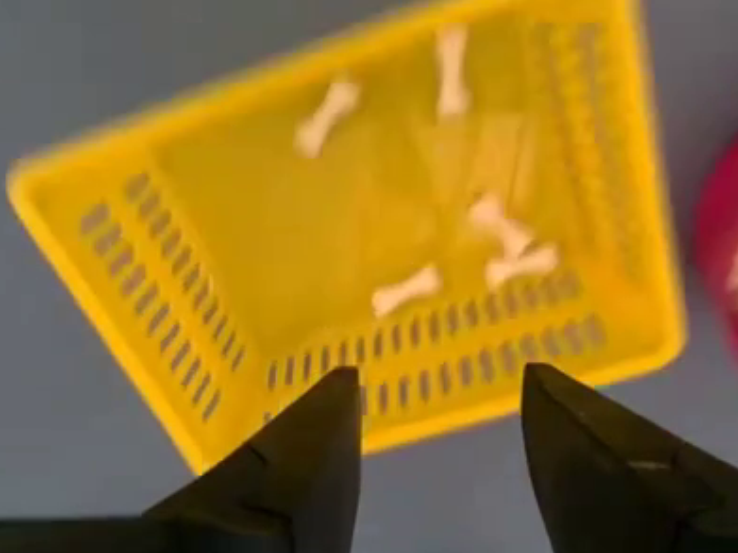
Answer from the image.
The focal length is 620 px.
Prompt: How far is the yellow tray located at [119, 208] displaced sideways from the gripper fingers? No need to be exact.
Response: 0.09 m to the left.

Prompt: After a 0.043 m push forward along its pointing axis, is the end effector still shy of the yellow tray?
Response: Yes.

